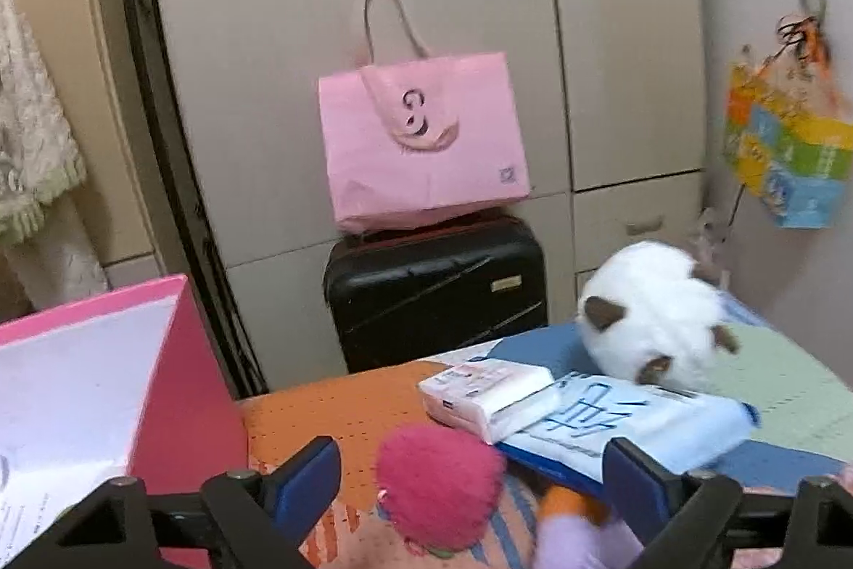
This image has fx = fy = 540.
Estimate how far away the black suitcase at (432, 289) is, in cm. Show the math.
Actual size ≈ 33.9 cm
Edge pixels: (330, 309), (543, 269)
Size in the image = sqrt((543 - 330)^2 + (309 - 269)^2) = 217 px
Distance = focal length * actual size / size in the image = 540 * 33.9 / 217 = 84.4 cm
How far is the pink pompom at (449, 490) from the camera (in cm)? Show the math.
Actual size ≈ 5.5 cm
Edge pixels: (376, 474), (498, 502)
Size in the image = sqrt((498 - 376)^2 + (502 - 474)^2) = 125 px
Distance = focal length * actual size / size in the image = 540 * 5.5 / 125 = 23.8 cm
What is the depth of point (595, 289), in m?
0.281
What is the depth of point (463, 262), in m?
0.821
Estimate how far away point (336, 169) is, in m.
0.800
